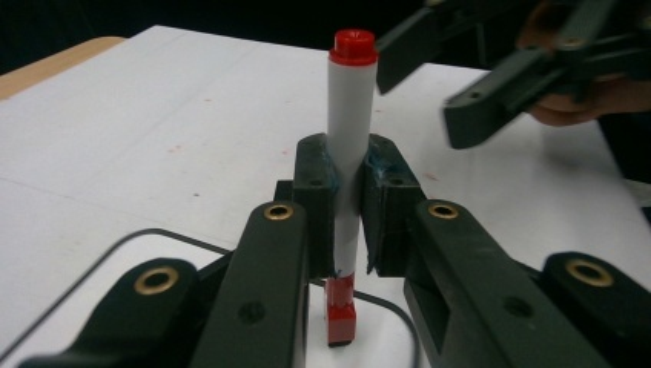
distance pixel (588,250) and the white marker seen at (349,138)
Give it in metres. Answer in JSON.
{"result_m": 0.186}
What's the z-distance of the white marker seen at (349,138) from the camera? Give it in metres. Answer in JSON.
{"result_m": 0.072}
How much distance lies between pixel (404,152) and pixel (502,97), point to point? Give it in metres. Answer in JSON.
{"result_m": 0.131}
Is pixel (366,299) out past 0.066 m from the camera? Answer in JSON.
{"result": true}
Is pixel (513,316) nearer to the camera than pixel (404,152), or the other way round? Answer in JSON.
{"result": "pixel (513,316)"}
